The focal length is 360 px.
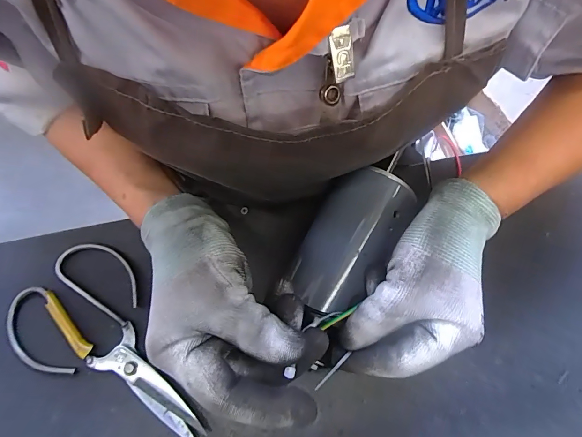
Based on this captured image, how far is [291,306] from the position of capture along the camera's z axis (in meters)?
0.228

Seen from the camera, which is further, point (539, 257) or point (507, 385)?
point (539, 257)

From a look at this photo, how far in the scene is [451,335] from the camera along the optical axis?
8.42 inches

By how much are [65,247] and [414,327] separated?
322mm

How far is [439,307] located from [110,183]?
0.809 feet

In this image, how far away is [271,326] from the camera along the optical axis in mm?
213

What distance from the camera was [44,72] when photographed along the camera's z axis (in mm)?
216

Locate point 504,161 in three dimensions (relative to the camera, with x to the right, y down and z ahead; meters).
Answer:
(0.147, -0.039, 0.243)

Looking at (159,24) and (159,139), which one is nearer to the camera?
(159,24)

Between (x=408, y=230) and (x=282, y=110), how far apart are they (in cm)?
11.5

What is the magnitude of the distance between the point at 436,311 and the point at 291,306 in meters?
0.088

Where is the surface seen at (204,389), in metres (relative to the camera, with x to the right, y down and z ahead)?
(-0.045, 0.090, 0.195)

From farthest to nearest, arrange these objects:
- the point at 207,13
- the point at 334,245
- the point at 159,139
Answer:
the point at 334,245
the point at 159,139
the point at 207,13

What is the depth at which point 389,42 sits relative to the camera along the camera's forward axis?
17.0cm

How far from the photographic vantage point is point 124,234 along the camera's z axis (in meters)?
0.367

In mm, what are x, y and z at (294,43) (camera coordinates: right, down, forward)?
(2, -73, 153)

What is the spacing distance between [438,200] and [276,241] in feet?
0.499

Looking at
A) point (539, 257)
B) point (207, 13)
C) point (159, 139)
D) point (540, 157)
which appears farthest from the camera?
point (539, 257)

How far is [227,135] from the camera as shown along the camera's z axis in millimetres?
183

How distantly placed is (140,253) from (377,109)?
0.879 ft

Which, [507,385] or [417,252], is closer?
[417,252]

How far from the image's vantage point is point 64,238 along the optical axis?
36.0 cm

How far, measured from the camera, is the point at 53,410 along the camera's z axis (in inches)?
12.83
